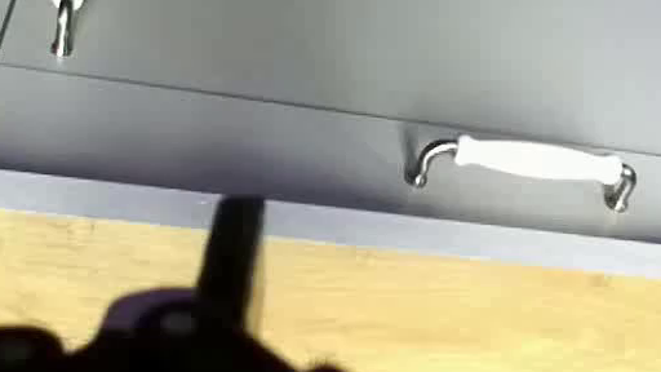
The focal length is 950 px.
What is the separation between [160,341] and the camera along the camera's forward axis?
112 millimetres

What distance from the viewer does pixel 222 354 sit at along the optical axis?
111 millimetres

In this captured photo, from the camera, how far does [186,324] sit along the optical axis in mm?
115

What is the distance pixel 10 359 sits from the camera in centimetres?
10.6
